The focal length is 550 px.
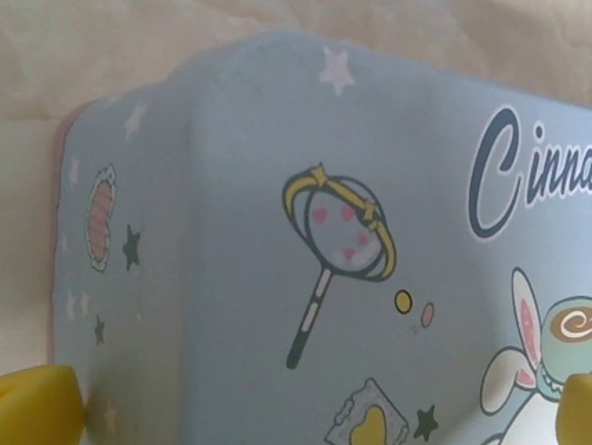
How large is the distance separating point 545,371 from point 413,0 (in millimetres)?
132

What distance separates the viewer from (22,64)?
116 millimetres

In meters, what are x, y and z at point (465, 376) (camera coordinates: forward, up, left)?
(0.093, -0.026, -0.029)

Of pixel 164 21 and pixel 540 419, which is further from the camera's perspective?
pixel 164 21

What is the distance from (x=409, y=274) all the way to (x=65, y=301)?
69 mm

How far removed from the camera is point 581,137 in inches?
4.37

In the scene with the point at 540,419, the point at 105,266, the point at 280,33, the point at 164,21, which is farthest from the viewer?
the point at 164,21

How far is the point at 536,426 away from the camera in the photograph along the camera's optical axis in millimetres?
109

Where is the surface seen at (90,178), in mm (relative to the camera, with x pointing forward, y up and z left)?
(95, 8, 35)

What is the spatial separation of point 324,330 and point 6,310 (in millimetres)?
81

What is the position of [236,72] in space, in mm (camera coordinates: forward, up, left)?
(62, 17, 7)

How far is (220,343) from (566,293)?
8.1cm

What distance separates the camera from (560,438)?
0.095 m

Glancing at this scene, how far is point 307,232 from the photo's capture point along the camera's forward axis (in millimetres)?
70

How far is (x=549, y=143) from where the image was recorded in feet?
0.340

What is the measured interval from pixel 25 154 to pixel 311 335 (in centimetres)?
8.2

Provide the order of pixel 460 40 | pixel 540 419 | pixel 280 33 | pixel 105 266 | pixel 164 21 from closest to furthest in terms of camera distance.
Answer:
pixel 280 33 < pixel 105 266 < pixel 540 419 < pixel 164 21 < pixel 460 40

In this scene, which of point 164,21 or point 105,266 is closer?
point 105,266

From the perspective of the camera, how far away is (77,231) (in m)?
0.102

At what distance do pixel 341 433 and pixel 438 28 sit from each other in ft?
0.528

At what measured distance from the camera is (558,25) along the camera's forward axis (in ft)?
0.799

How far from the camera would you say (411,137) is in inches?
3.14

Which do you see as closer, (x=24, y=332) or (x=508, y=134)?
(x=508, y=134)
